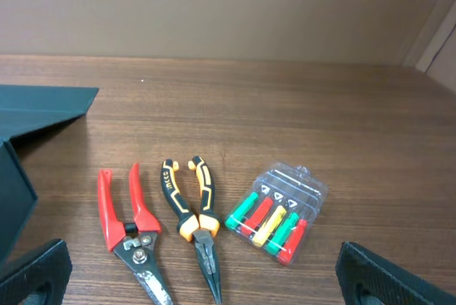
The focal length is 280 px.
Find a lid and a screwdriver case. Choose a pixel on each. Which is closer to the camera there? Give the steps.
Lid: pixel (1, 111), depth ≈ 40.7 cm
Screwdriver case: pixel (272, 217), depth ≈ 27.8 cm
Comparison: 27.8 < 40.7
Closer to the camera: screwdriver case
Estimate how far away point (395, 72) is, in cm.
59.6
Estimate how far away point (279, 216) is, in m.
0.280
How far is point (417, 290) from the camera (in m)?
0.062
